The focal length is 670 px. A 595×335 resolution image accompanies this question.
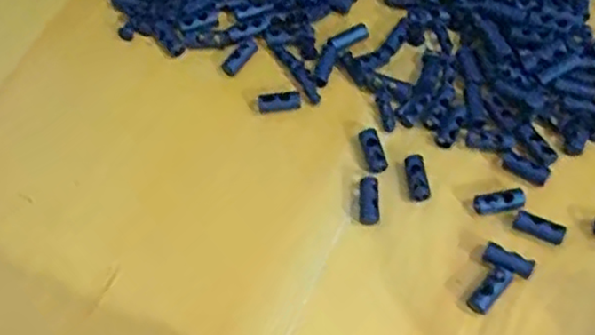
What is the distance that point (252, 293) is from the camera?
0.249 metres

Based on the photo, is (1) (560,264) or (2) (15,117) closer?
(1) (560,264)

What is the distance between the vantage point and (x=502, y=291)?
0.243m

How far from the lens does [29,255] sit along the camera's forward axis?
25.9 centimetres

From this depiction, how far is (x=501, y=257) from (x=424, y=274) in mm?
28

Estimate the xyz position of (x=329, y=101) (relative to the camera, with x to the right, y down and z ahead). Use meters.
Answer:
(0.014, -0.028, 0.287)

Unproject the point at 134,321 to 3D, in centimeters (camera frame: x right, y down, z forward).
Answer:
(-6.0, 5.7, 24.6)

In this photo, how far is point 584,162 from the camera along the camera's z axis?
0.272m

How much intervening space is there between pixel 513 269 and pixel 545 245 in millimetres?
18

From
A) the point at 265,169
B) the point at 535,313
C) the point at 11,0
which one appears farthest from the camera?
the point at 11,0

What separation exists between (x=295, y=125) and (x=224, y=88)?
0.122 ft

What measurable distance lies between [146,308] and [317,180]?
0.083m

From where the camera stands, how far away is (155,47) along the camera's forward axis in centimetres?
30.4

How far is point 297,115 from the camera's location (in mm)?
284

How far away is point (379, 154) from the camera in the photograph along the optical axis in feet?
0.887

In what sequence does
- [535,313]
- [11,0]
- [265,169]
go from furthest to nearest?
[11,0]
[265,169]
[535,313]

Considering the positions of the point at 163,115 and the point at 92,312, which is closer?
the point at 92,312

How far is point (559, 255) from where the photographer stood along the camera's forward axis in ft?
0.828

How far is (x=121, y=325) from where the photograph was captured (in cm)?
24.5

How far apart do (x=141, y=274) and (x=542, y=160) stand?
162 mm

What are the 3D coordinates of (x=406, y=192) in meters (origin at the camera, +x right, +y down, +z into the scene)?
(0.043, 0.010, 0.266)

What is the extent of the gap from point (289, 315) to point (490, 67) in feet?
0.443
